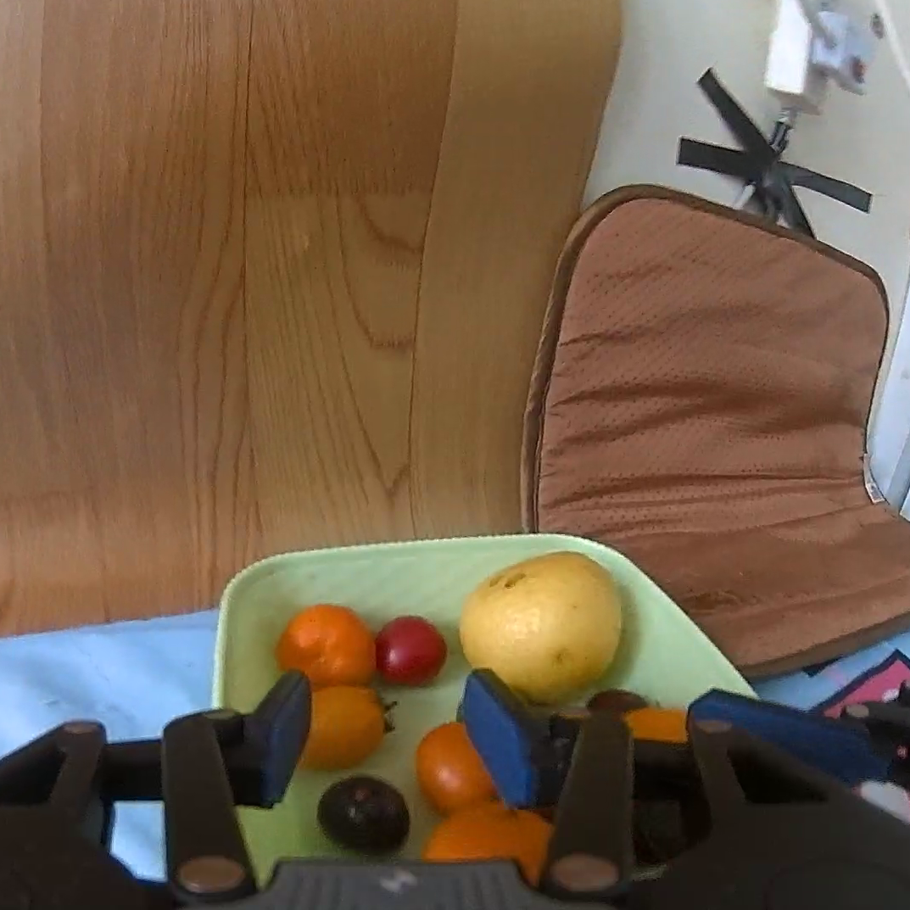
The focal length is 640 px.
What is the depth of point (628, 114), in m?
0.280
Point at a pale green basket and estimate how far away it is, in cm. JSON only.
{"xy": [667, 661], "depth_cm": 22.9}
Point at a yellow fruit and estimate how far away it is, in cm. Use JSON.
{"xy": [544, 622], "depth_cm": 22.2}
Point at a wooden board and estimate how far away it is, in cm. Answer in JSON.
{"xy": [106, 281], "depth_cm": 24.7}
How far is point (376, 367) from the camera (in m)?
0.323
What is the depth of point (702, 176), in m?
0.313
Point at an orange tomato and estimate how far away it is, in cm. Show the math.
Location: (327, 642)
Endpoints: (276, 646), (374, 646)
Span in pixels = 374 - 276 = 98 px
Actual span ≈ 3.8 cm
Depth = focal length · actual span / span in pixels = 640 · 3.8 / 98 = 24.8 cm
